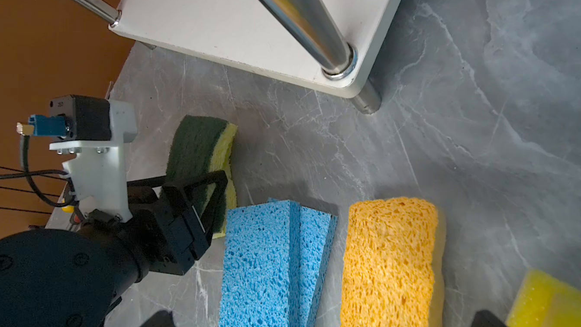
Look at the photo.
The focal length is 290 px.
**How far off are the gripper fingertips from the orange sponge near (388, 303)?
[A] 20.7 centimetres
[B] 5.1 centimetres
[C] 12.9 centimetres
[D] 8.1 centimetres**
[D] 8.1 centimetres

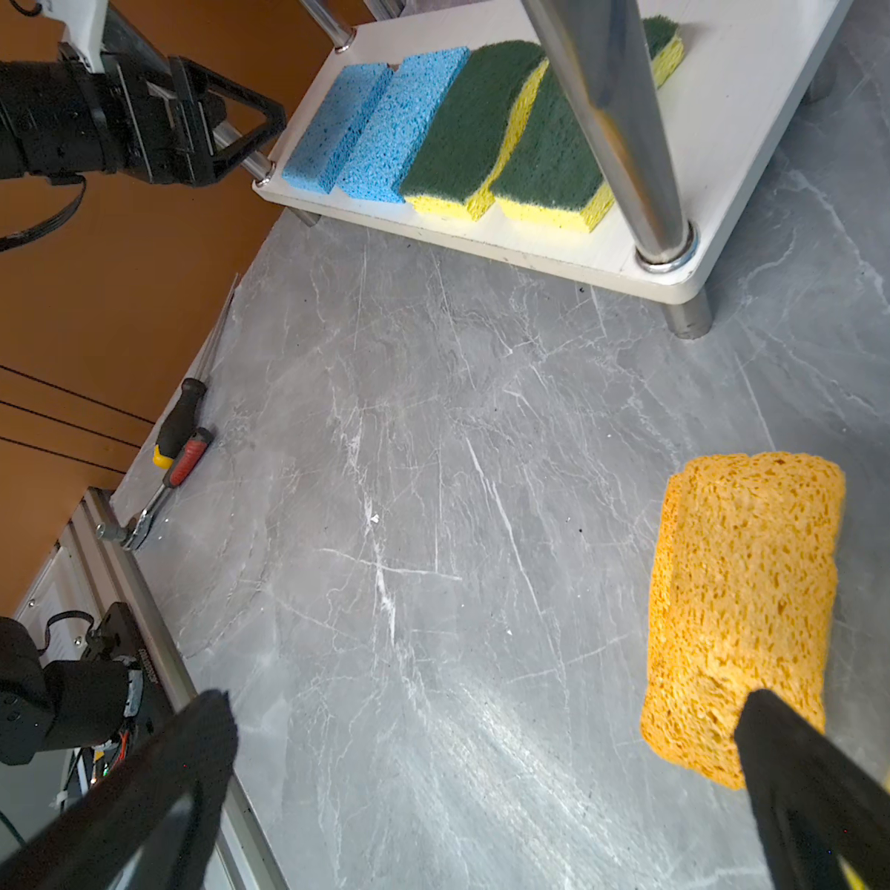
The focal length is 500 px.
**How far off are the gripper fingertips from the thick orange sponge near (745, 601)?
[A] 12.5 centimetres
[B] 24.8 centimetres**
[A] 12.5 centimetres

